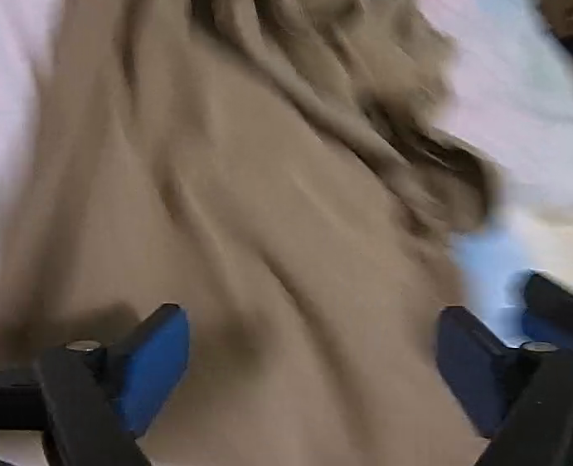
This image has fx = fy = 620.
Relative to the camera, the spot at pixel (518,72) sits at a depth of 675 mm.
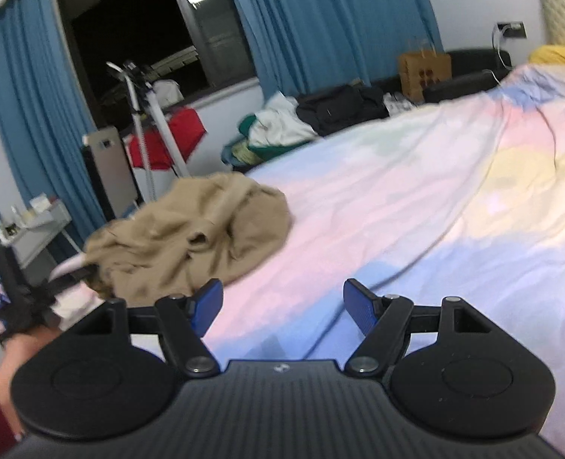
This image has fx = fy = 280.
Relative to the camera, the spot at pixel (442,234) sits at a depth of 259 mm.
